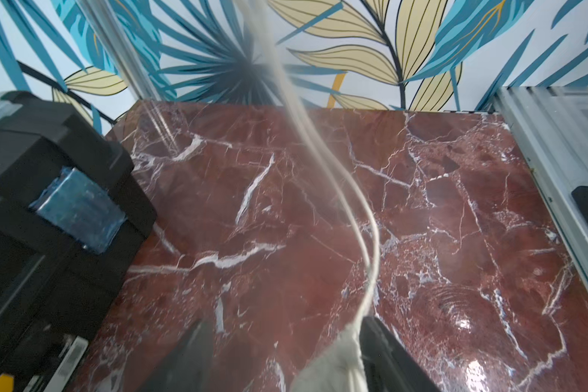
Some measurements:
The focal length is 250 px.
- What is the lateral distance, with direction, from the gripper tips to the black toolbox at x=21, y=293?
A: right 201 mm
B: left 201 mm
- B
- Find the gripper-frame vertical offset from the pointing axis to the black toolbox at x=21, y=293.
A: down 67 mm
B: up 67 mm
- A
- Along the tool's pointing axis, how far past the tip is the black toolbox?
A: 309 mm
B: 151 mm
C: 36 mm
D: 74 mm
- D
